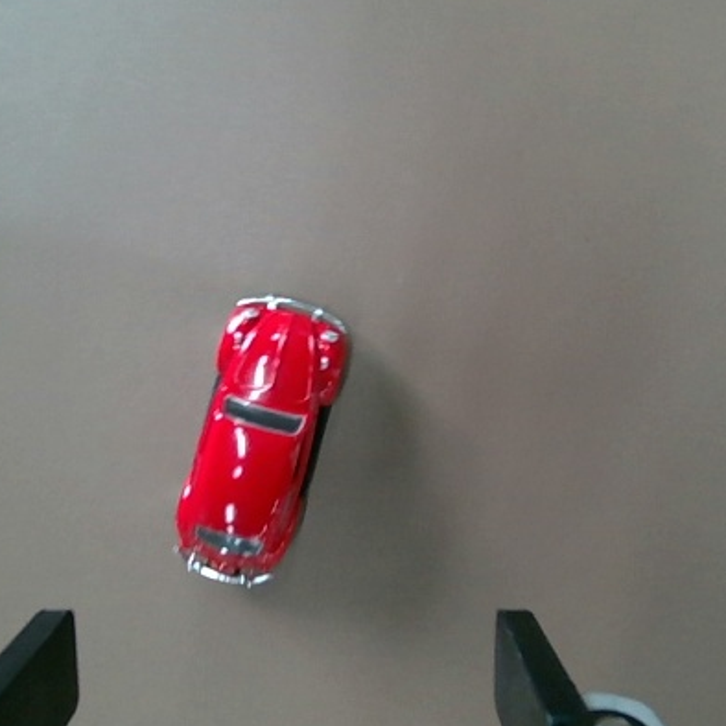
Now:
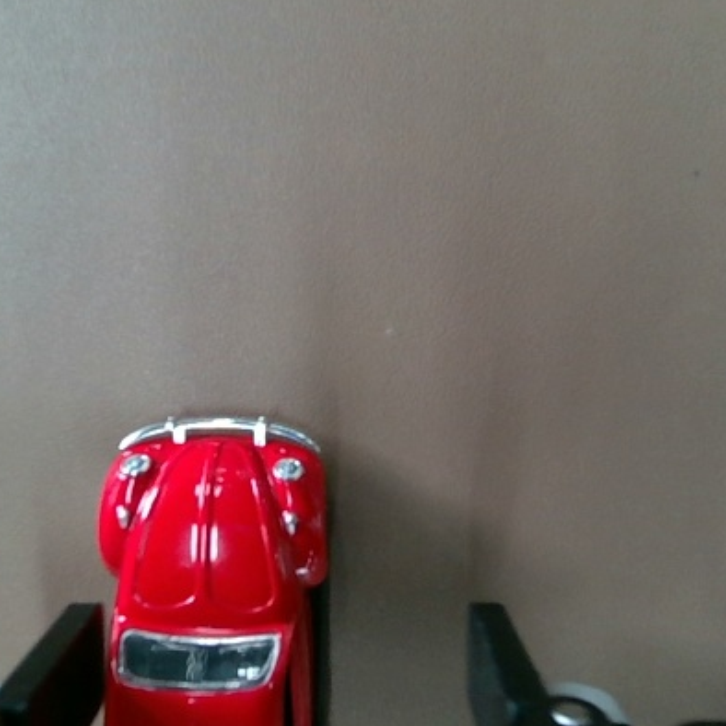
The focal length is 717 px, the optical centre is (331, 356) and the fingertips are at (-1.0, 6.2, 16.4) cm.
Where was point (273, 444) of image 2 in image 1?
[323, 323]
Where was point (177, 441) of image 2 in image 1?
[270, 307]
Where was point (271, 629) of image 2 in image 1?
[302, 413]
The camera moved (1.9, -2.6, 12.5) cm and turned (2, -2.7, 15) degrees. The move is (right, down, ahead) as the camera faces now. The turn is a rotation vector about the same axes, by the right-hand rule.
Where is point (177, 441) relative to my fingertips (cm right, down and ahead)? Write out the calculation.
In image 1: (270, 307)
Lens distortion: small
Without the rotation = (270, 307) rotated by (-2, 2.7, -15) degrees = (296, 345)
Shift in x = 296 - 177 = 119 px
Pixels from centre = 296 - 331 = -35 px
Depth = (focal length * move right - pixels from centre * move ahead) / shift = (717 * 1.9 - (-35) * 12.5) / 119 = (1362.3 - (-437.5)) / 119 = 1799.8 / 119 = 15.1 cm
Right of the camera = (x - centre x) * depth / focal length = (177 - 331) * 15.1 / 717 = -3.2 cm
Down from the camera = (y - centre y) * depth / focal length = (441 - 356) * 15.1 / 717 = 1.8 cm
From the fingertips = (right, down, depth) - fingertips = (-3.2, 1.8, 15.1) - (-1.0, 6.2, 16.4) = (-2.2, -4.4, -1.3) cm
Is that point where the fingertips would close? no
